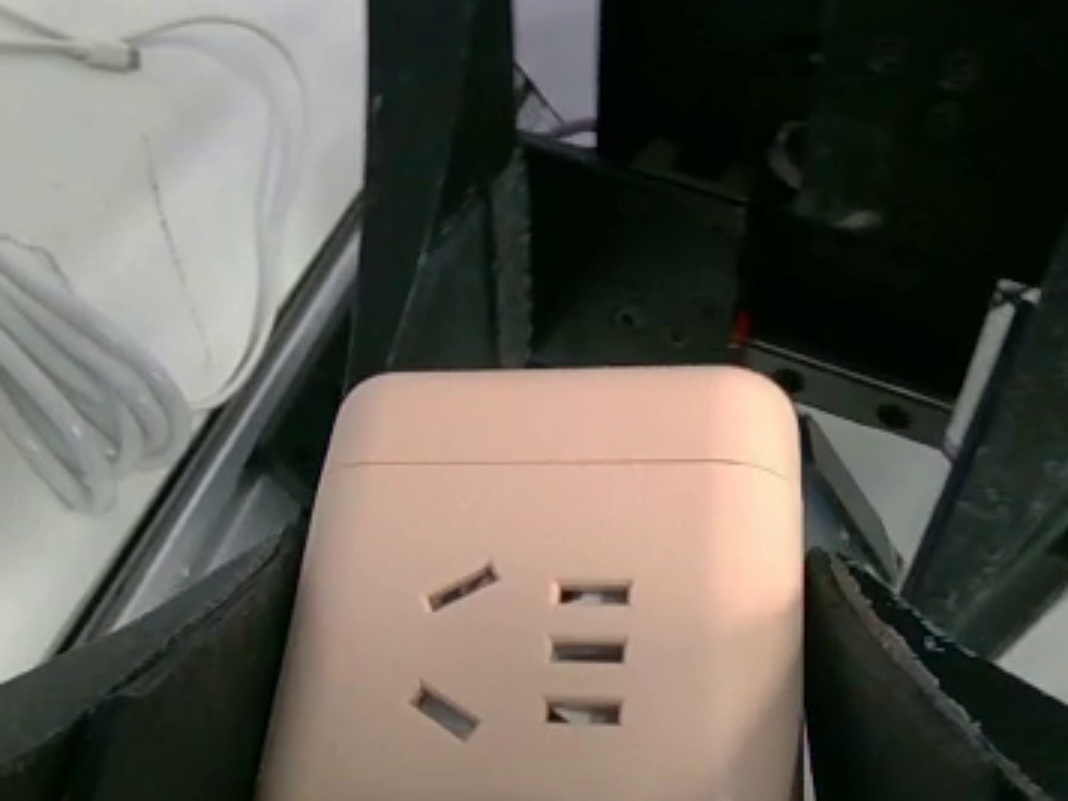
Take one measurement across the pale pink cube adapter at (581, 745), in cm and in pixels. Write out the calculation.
Actual size ≈ 5.5 cm
Opposite edges: (265, 745), (802, 745)
Size in the image = 802 - 265 = 537 px
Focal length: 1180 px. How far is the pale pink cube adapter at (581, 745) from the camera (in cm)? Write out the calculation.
Distance from the camera = focal length * actual size / size in the image = 1180 * 5.5 / 537 = 12.1 cm
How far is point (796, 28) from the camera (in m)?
0.181
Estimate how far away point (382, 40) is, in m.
0.173
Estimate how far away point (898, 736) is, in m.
0.099
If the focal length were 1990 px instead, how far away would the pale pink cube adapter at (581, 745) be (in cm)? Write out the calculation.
Distance from the camera = focal length * actual size / size in the image = 1990 * 5.5 / 537 = 20.4 cm
